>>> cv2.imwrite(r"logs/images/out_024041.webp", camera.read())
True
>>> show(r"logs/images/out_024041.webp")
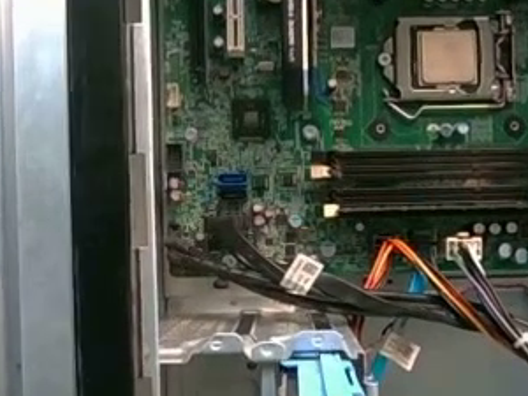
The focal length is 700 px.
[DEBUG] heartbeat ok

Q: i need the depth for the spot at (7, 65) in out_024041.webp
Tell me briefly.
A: I'd estimate 41.3 cm.
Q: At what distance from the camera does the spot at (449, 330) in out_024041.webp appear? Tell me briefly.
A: Maybe 40.0 cm.
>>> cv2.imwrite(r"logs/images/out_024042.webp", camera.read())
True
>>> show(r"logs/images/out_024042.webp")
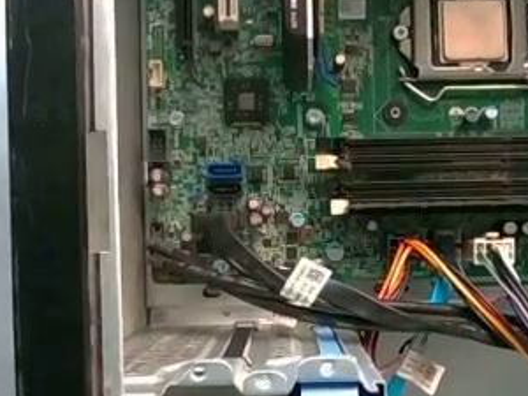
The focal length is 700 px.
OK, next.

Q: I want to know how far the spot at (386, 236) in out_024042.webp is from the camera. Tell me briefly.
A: Around 33.1 cm.
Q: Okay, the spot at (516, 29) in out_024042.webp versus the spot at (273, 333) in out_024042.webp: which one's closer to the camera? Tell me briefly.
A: The spot at (273, 333) in out_024042.webp is the nearer one.
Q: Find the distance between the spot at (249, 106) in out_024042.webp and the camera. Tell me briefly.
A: 33.7 cm.
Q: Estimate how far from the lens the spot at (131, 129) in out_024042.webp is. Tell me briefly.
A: Depth: 31.8 cm.
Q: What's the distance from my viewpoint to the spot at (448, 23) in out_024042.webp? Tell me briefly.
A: It's about 33.3 cm away.
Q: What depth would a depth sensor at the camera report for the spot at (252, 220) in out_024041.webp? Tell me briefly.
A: Maybe 38.3 cm.
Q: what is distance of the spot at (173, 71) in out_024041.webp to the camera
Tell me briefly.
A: I'd estimate 39.2 cm.
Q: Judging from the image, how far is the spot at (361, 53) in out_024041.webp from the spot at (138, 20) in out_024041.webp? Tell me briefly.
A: Best guess: 17.9 cm.
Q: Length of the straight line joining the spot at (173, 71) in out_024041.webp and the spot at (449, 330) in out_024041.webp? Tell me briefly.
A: That's roughly 21.6 cm.
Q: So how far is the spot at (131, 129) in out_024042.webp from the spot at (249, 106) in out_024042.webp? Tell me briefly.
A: It comes to 5.7 cm.
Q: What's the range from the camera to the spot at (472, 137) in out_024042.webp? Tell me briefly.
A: The depth is 32.8 cm.
